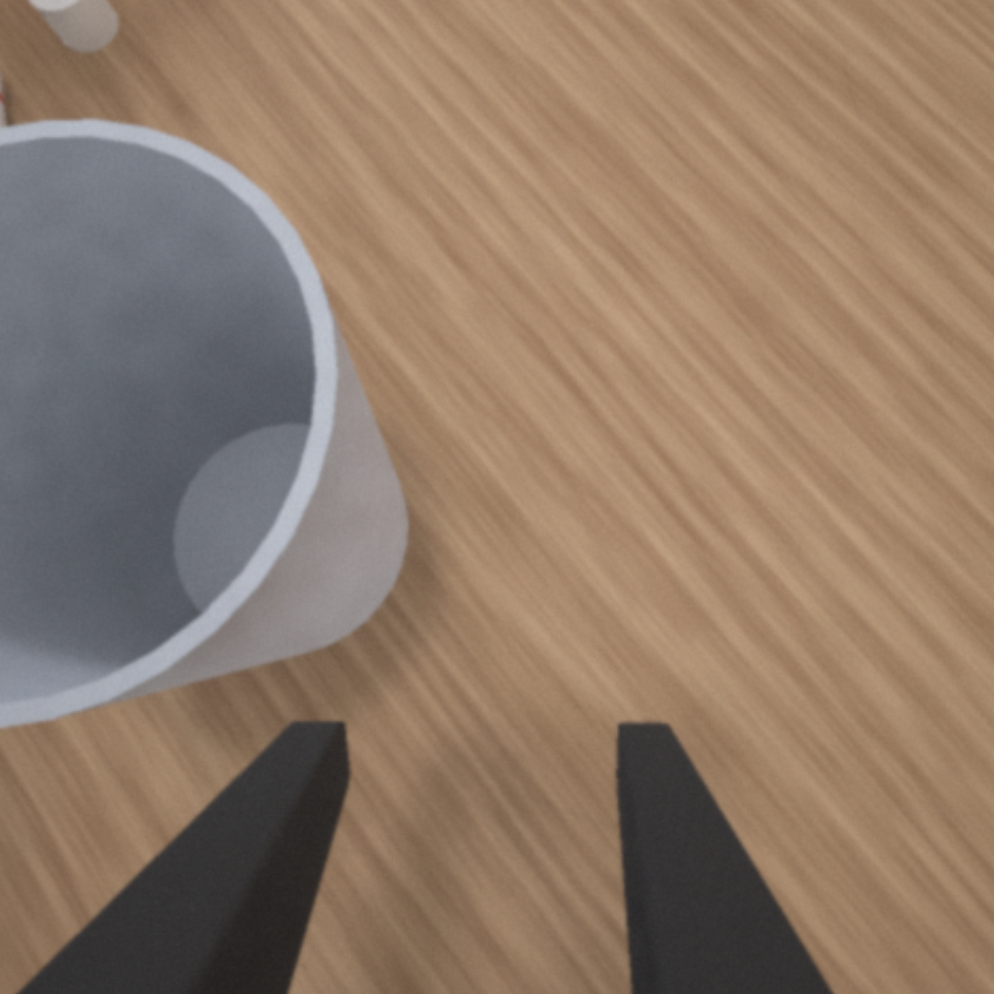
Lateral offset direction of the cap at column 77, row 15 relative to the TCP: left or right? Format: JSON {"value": "left"}
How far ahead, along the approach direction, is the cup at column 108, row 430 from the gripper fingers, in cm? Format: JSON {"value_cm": 9.3}
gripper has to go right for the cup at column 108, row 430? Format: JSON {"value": false}
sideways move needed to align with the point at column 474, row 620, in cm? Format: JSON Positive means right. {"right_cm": -1.2}
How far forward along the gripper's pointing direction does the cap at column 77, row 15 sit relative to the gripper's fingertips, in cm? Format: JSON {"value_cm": 19.2}
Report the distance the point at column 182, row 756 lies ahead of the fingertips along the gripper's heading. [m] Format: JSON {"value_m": 0.083}
